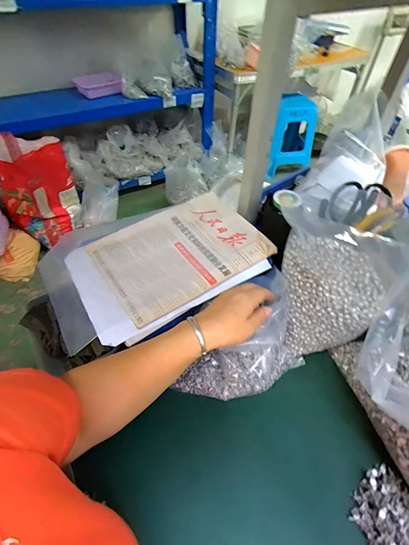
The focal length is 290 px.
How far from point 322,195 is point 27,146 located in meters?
2.019

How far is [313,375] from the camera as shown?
0.457 metres

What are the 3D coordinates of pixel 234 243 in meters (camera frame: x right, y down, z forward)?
(0.053, -0.051, 0.507)

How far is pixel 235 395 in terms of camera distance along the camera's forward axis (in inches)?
16.79

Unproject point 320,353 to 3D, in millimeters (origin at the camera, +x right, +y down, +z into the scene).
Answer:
(193, 136, 478)

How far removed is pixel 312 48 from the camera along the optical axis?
178.7 centimetres

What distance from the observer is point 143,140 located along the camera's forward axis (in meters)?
1.870

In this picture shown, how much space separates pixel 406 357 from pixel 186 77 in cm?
183.3

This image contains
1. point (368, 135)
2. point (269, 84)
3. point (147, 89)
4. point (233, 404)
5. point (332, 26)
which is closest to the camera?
point (269, 84)

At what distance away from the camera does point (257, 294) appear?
1.275 ft

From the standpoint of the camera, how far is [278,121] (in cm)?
182.8

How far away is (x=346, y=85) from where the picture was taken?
6.937 ft

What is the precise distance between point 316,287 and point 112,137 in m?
1.758

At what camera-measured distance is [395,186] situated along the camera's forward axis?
719 mm

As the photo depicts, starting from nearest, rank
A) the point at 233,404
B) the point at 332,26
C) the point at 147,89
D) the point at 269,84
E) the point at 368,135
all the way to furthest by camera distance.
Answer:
the point at 269,84
the point at 233,404
the point at 368,135
the point at 147,89
the point at 332,26

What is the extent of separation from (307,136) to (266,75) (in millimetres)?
1852

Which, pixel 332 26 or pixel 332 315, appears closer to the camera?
pixel 332 315

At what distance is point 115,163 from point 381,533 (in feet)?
6.595

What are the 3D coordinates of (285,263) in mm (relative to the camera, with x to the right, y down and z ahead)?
(126, -15, 451)

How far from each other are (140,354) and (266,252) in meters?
0.271

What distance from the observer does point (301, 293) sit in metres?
0.423

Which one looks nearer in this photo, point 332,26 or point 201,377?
point 201,377

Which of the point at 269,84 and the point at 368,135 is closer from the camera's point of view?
the point at 269,84
